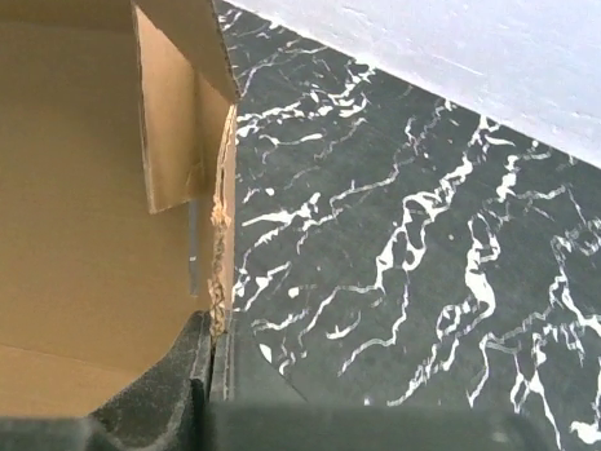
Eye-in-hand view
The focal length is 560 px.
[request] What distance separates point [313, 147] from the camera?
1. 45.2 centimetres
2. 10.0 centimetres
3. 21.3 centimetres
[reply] 1. 45.2 centimetres
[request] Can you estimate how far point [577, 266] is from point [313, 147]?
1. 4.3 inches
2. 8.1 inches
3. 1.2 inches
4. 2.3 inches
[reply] 2. 8.1 inches
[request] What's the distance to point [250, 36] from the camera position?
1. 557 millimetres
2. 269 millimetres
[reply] 1. 557 millimetres
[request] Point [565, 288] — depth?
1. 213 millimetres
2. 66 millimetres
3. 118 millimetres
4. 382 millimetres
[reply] 4. 382 millimetres
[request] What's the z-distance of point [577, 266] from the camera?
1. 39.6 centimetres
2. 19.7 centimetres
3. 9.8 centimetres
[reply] 1. 39.6 centimetres
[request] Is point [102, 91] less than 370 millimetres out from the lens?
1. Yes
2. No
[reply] 1. Yes
